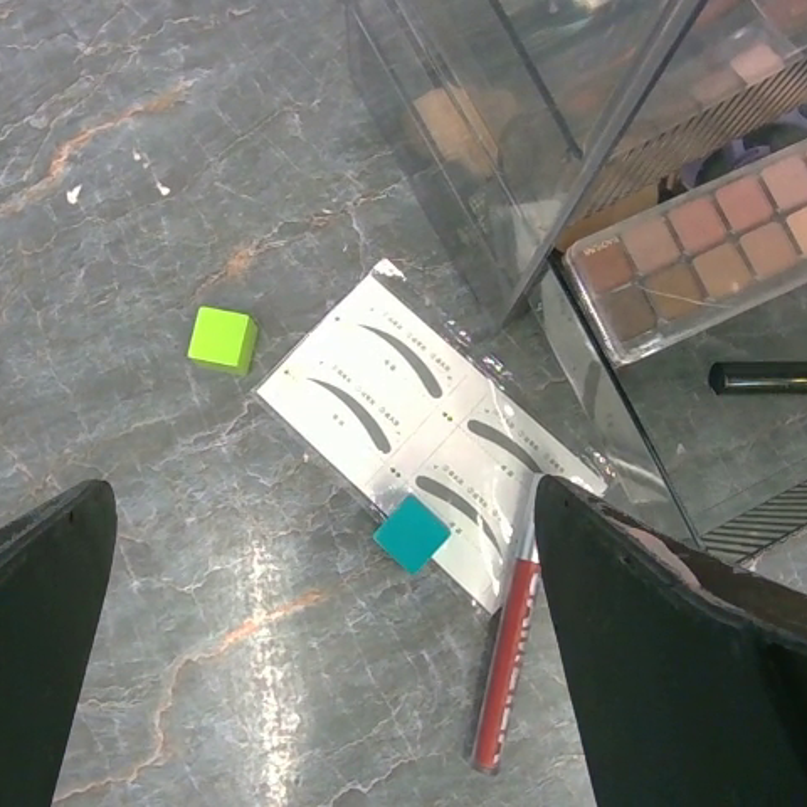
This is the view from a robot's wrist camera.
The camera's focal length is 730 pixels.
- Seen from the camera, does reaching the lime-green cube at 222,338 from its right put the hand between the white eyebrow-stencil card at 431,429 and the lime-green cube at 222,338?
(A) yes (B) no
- A
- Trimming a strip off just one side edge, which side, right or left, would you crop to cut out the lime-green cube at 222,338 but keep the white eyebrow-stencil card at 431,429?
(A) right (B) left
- B
